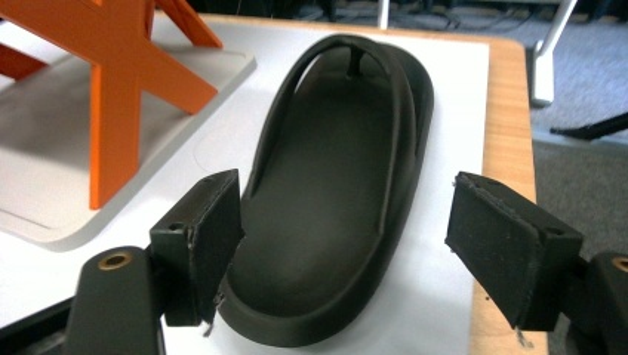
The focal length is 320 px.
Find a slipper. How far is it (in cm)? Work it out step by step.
Location: (328, 197)
Opposite edges: (253, 172), (404, 218)
Span in pixels = √((404 − 253)² + (218 − 172)²) = 158 px
Physical span ≈ 9.3 cm
Depth = focal length × physical span ÷ span in pixels = 320 × 9.3 ÷ 158 = 18.8 cm
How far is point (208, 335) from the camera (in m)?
0.16
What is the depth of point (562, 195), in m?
0.94
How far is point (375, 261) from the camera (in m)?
0.16
